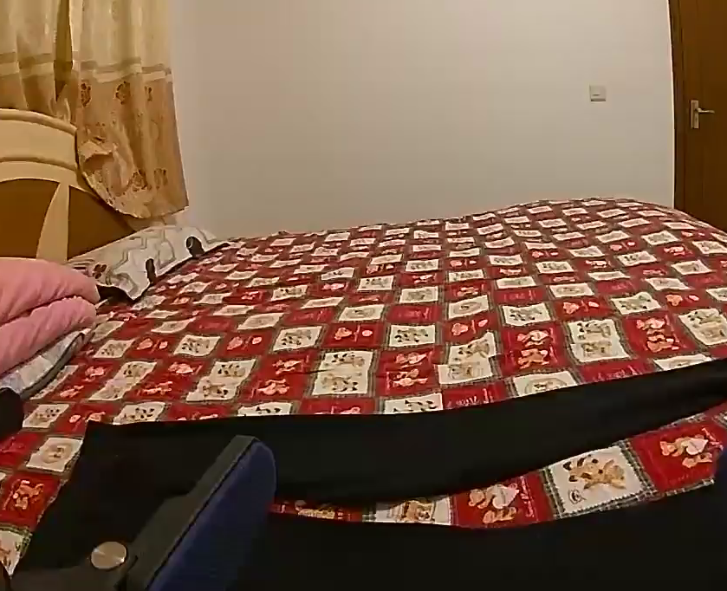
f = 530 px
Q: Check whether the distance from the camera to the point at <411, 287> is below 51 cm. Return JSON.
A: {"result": false}
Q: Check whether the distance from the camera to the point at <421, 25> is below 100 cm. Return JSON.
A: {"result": false}
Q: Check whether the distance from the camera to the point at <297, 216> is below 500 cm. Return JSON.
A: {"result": true}
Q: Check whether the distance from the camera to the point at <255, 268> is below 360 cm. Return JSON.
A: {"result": true}
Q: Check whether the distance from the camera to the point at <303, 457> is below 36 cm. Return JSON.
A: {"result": false}
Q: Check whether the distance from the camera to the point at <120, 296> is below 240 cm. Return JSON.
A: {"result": true}
